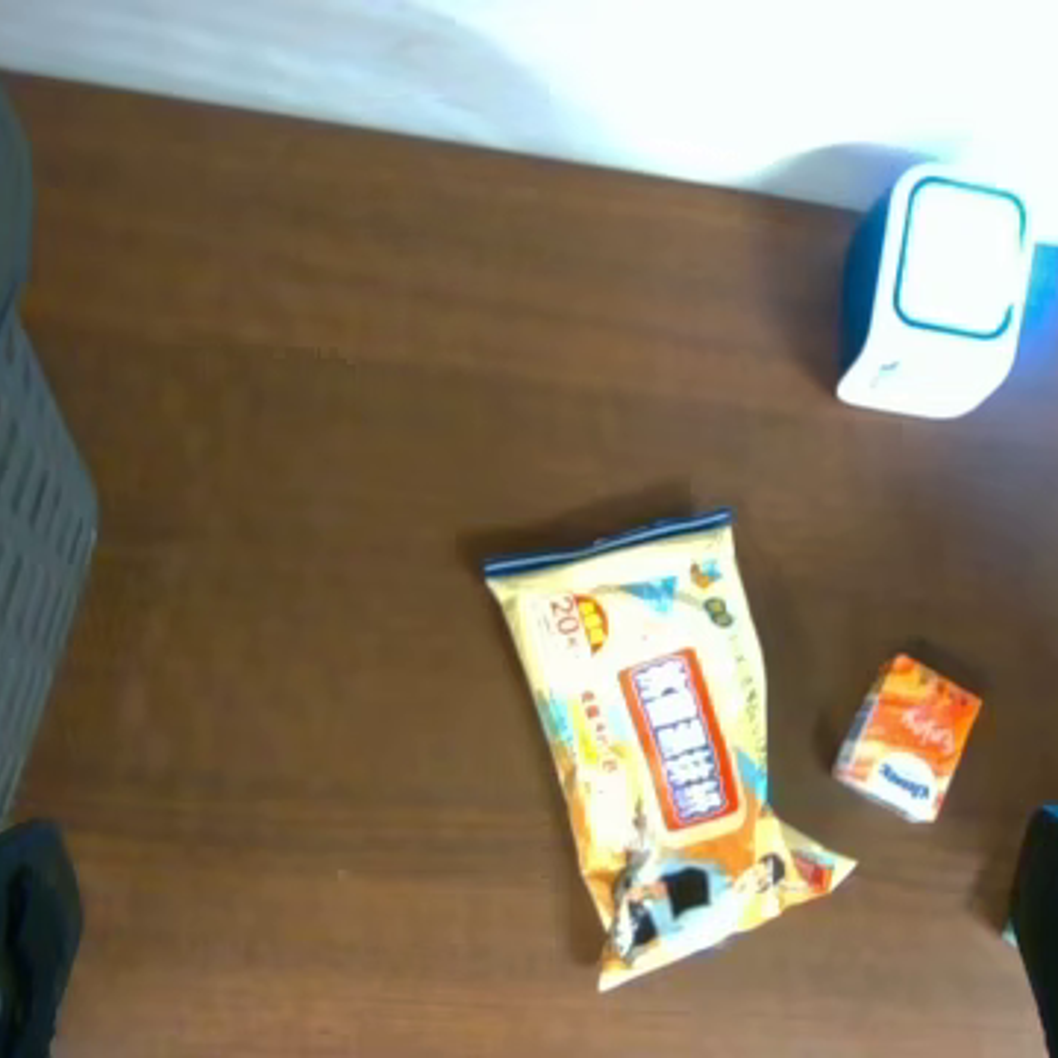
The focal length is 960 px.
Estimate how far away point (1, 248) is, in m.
0.212
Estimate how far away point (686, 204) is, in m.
0.609
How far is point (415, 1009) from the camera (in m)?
0.463
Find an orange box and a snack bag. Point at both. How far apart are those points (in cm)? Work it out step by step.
Orange box: at (897, 759), depth ≈ 51.3 cm
Snack bag: at (624, 606), depth ≈ 50.0 cm
Gap in the image plane ≈ 17.1 cm
Depth gap = 51.3 - 50.0 = 1.3 cm
Straight-line distance = sqrt(gap in the image plane^2 + depth gap^2) = sqrt(17.1^2 + 1.3^2) = 17.1 cm
